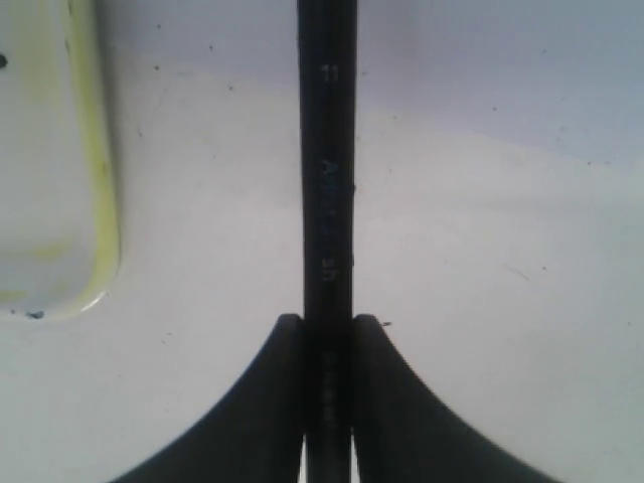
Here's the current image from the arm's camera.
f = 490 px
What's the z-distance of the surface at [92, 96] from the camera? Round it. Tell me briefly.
From the lens, the surface at [92, 96] is about 14 cm away.
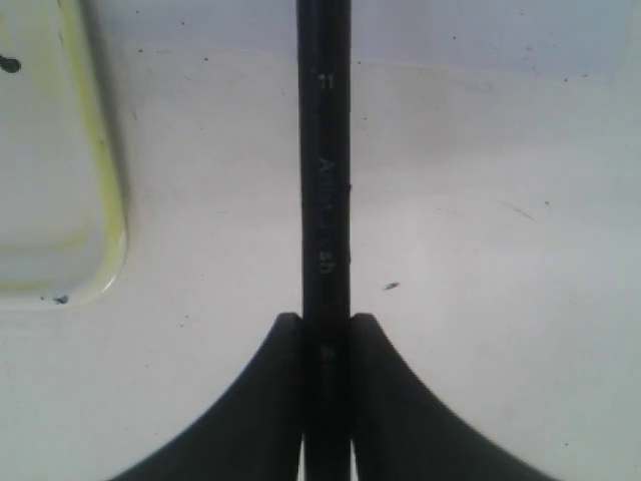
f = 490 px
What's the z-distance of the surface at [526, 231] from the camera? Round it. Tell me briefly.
From the lens, the surface at [526, 231] is about 17 cm away.
